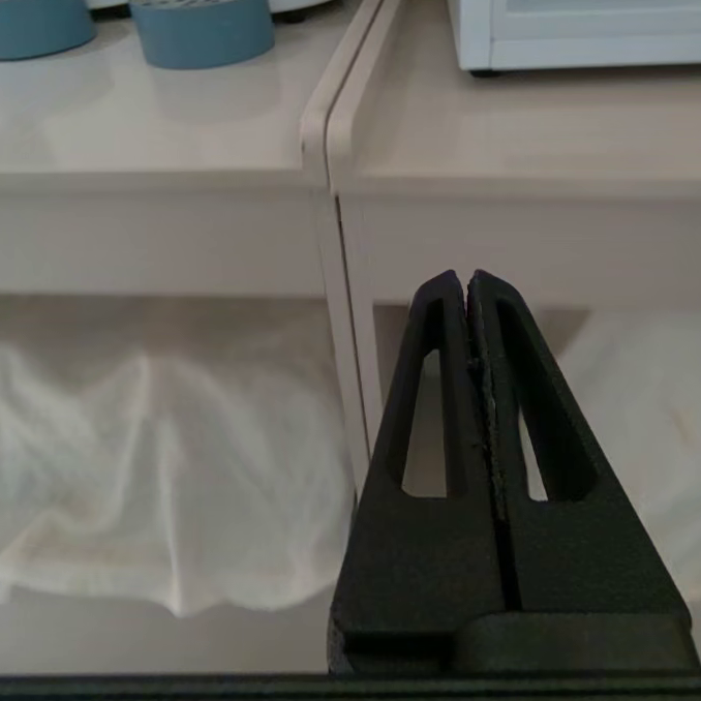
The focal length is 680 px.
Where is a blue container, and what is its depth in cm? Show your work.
Pixel: (203, 14)
Edge pixels: (138, 32), (269, 10)
Span in the image = sqrt((269 - 138)**2 + (32 - 10)**2) = 133 px
Physical span ~ 11.1 cm
Distance = focal length * physical span / span in the image = 680 * 11.1 / 133 = 56.8 cm
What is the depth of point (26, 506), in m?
0.80
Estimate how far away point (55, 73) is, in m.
0.58
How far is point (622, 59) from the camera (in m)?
0.49
